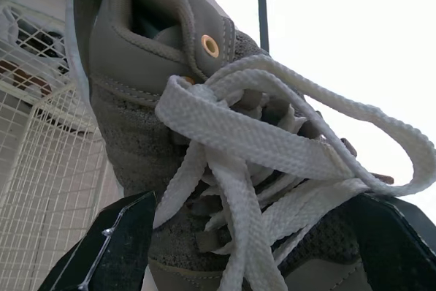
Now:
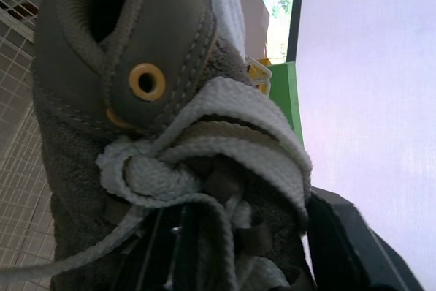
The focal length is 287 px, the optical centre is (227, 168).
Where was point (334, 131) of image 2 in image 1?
hidden
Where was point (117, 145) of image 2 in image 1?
moved
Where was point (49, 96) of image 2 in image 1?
moved
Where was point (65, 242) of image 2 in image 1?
on the gripper
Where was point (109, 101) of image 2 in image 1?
on the gripper
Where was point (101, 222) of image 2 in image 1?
on the gripper
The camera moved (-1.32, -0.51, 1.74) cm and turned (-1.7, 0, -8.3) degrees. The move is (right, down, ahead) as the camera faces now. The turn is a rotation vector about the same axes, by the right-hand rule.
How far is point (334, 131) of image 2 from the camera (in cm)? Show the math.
Match in image 1: hidden, so can't triangulate
Depth ≈ 72.1 cm
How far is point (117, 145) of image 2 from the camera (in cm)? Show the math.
Match in image 1: it moved, so can't triangulate
Depth ≈ 7.5 cm
